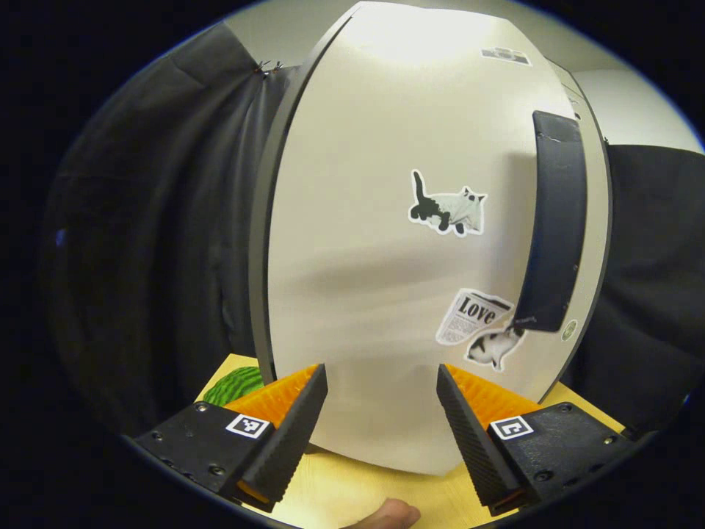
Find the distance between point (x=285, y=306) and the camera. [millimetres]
202 millimetres.
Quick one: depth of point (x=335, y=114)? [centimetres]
16.5 centimetres.
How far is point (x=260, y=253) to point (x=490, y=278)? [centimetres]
21.8 centimetres.
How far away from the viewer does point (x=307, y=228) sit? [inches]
7.4 inches.
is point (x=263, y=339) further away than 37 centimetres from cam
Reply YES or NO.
NO.
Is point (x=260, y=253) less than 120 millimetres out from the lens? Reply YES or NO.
NO.
